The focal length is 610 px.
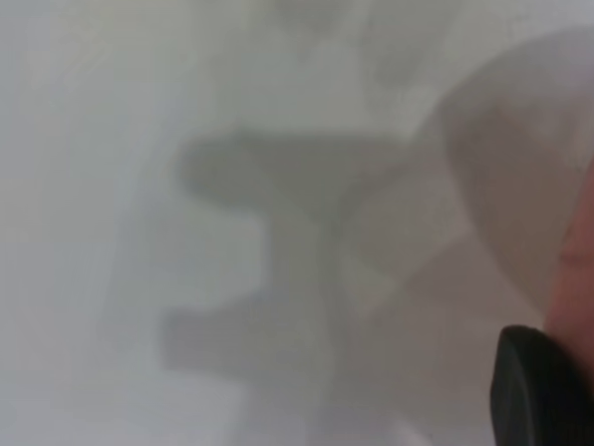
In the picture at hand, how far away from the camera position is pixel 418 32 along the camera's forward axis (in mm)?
249

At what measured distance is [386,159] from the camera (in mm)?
253

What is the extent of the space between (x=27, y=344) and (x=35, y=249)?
1.55 inches

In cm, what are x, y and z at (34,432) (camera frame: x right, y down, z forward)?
(-10.9, 8.7, 25.7)

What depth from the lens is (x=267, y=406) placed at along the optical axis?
10.21 inches

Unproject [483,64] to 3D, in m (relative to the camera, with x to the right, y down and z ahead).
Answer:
(0.077, -0.065, 0.251)

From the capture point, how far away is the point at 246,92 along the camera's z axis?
0.815 feet

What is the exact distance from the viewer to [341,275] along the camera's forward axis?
256mm

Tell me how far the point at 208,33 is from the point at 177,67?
0.060 ft

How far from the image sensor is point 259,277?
0.25 m

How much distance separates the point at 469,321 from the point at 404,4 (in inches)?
5.29

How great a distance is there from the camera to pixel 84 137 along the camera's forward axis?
248 mm

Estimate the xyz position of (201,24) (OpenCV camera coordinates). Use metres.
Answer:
(-0.038, -0.079, 0.246)

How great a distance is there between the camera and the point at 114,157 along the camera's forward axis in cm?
24.9

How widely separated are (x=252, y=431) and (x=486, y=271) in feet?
0.40

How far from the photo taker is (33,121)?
24.7 cm

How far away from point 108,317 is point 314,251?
0.09 m
